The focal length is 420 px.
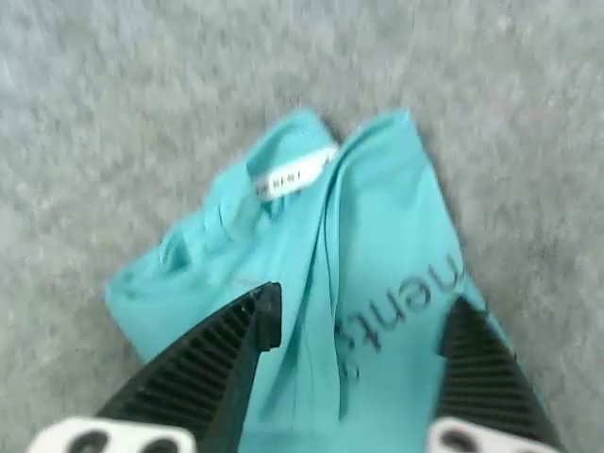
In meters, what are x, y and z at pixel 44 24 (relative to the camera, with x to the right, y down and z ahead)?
(-0.119, -0.090, 0.188)

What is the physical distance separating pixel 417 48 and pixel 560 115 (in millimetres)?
72

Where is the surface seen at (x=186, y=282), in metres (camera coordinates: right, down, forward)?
(-0.048, 0.021, 0.162)

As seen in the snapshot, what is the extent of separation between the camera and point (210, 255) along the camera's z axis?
16.5cm

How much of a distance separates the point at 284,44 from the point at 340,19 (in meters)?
0.028

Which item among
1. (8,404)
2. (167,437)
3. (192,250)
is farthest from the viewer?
(8,404)

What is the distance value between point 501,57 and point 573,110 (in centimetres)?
4.1

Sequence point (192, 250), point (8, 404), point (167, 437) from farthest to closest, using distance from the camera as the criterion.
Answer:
point (8, 404) → point (192, 250) → point (167, 437)

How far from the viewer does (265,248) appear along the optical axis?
16.2 cm

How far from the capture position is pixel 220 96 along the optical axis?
0.190 metres

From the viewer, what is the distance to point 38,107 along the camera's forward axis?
0.616 feet

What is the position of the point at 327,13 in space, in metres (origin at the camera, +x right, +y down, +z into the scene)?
(0.007, -0.096, 0.192)

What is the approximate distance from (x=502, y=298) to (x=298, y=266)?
3.99 inches

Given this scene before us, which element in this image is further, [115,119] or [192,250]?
[115,119]

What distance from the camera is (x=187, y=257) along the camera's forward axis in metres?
0.167

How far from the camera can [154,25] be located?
0.622 ft

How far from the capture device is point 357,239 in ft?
0.543

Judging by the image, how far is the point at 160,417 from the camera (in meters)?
0.079

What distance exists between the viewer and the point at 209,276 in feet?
0.531

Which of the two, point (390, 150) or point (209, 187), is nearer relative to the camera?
point (390, 150)

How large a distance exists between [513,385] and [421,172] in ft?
0.324

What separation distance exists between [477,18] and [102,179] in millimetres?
184

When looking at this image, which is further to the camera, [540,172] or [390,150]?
[540,172]
